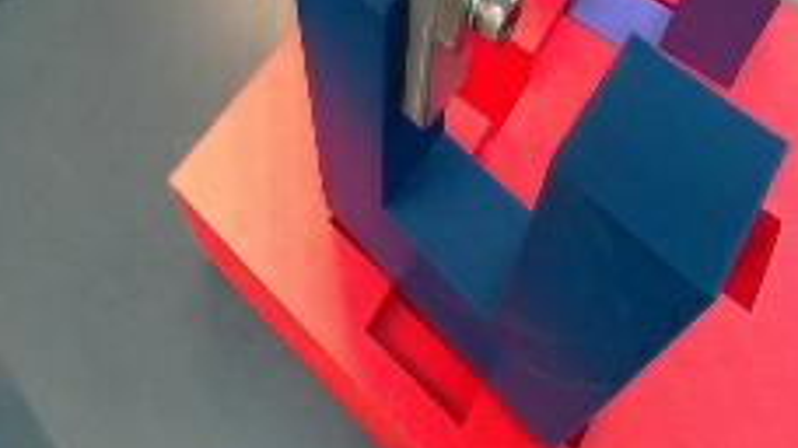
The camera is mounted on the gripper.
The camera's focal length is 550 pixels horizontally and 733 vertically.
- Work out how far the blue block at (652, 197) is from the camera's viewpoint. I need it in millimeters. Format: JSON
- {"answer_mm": 100}
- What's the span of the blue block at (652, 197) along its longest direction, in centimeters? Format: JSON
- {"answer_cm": 9.6}
